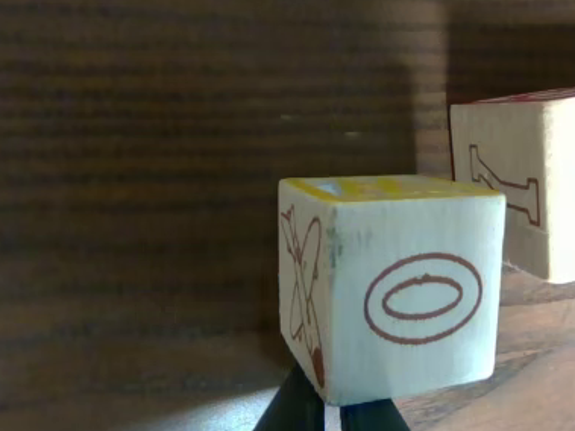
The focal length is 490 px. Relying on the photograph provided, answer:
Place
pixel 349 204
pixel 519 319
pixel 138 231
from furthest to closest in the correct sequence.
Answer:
pixel 519 319 > pixel 138 231 > pixel 349 204

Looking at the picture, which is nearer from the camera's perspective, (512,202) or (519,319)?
(512,202)

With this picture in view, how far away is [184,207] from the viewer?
3.53 inches

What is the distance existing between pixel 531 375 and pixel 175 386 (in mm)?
85

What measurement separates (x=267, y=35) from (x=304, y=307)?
0.157 feet

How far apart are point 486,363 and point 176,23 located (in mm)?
76

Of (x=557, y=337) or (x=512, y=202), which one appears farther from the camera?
(x=557, y=337)

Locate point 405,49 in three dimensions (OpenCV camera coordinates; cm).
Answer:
(2.3, -3.3, 9.5)

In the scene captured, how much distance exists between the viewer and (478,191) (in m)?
0.074

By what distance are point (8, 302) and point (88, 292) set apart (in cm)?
1.2

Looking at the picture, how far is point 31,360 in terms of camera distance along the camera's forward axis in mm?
88

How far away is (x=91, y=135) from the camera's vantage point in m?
0.084

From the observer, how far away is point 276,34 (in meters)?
0.088

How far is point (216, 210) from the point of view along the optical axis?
0.091 meters

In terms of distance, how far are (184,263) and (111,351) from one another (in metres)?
0.020

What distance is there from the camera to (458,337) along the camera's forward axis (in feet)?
0.246

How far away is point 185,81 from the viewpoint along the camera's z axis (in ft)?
0.282

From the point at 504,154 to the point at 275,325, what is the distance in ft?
0.177

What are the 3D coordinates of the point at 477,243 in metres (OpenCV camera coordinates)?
(0.029, 0.004, 0.073)

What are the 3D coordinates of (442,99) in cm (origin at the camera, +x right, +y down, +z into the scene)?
(3.2, -2.4, 9.8)

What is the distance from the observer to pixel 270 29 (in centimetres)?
8.8

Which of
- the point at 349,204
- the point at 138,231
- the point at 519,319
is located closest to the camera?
the point at 349,204
